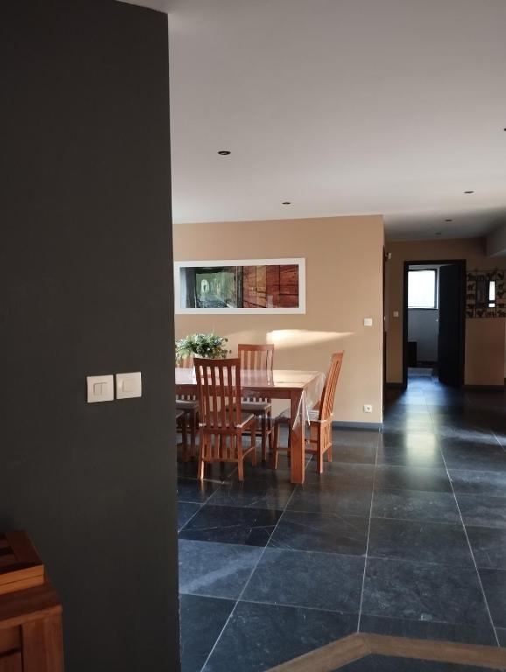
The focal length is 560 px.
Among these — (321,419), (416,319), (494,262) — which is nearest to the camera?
(321,419)

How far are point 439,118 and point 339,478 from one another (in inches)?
112

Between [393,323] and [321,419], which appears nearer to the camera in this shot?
[321,419]

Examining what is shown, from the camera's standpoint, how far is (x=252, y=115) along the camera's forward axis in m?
3.02

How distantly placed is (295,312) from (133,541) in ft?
15.8

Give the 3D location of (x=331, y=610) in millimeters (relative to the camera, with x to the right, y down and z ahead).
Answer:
(365, 1280, 2617)

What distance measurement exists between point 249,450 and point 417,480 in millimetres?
1409

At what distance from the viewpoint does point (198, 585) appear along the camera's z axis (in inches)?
113

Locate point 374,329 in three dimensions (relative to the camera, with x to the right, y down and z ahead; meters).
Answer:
(1.37, -0.07, 6.34)

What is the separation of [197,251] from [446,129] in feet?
13.2

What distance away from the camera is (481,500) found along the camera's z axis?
13.3 ft

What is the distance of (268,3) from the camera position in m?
1.91

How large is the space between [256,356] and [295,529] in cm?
319

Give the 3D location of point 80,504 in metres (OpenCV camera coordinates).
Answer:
(-0.57, 0.56, 1.85)

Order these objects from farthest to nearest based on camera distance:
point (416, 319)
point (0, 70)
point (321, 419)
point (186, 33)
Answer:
point (416, 319) > point (321, 419) > point (186, 33) > point (0, 70)

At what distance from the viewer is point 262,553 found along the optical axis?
3.25 meters

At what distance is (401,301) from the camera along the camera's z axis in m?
9.30

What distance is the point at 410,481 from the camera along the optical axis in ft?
14.8

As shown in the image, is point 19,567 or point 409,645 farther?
point 409,645

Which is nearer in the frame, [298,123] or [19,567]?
[19,567]

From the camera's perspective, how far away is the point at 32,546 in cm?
155

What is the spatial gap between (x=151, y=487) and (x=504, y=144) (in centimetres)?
311

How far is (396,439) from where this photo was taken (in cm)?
591
